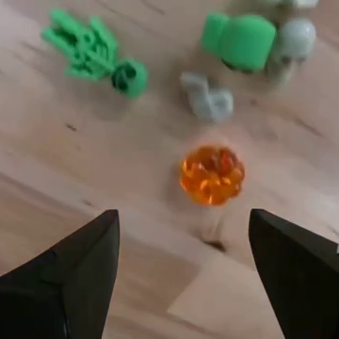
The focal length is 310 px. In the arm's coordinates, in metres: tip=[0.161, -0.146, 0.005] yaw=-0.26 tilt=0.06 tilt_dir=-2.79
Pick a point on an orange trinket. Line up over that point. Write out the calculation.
Orange trinket: at (211, 175)
Where the gripper would land: (188, 199)
Offset right in the picture ≈ 0.008 m
Offset up in the picture ≈ 0.014 m
Picture right, in the arm's axes = (cos(yaw), sin(yaw)) = (cos(-0.26), sin(-0.26)) = (0.966, -0.257)
Picture up, in the arm's axes = (-sin(yaw), cos(yaw)) = (0.257, 0.966)
Move = offset right × picture right + offset up × picture up = 0.008 × (0.966, -0.257) + 0.014 × (0.257, 0.966) = (0.011, 0.011) m
New position = tip + move = (0.161, -0.146) + (0.011, 0.011) = (0.172, -0.135) m
Length of the move = √(0.011² + 0.011²) = 0.016 m
Lined up to begin with (within 0.02 m)? 0.016 < 0.02, so yes
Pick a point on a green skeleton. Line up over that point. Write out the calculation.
Green skeleton: at (91, 47)
Where the gripper would land: (188, 199)
Offset right in the picture ≈ -0.033 m
Offset up in the picture ≈ 0.057 m
Picture right, in the arm's axes = (cos(yaw), sin(yaw)) = (cos(-0.26), sin(-0.26)) = (0.966, -0.257)
Picture up, in the arm's axes = (-sin(yaw), cos(yaw)) = (0.257, 0.966)
Move = offset right × picture right + offset up × picture up = -0.033 × (0.966, -0.257) + 0.057 × (0.257, 0.966) = (-0.017, 0.064) m
New position = tip + move = (0.161, -0.146) + (-0.017, 0.064) = (0.144, -0.082) m
Length of the move = √((-0.017)² + 0.064²) = 0.066 m
Lined up to begin with (within 0.02 m)? 0.066 ≥ 0.02, so no
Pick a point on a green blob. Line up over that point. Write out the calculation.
Green blob: at (237, 37)
Where the gripper would land: (188, 199)
Offset right in the picture ≈ 0.009 m
Offset up in the picture ≈ 0.060 m
Picture right, in the arm's axes = (cos(yaw), sin(yaw)) = (cos(-0.26), sin(-0.26)) = (0.966, -0.257)
Picture up, in the arm's axes = (-sin(yaw), cos(yaw)) = (0.257, 0.966)
Move = offset right × picture right + offset up × picture up = 0.009 × (0.966, -0.257) + 0.060 × (0.257, 0.966) = (0.024, 0.056) m
New position = tip + move = (0.161, -0.146) + (0.024, 0.056) = (0.185, -0.090) m
Length of the move = √(0.024² + 0.056²) = 0.061 m
Lined up to begin with (within 0.02 m)? 0.061 ≥ 0.02, so no
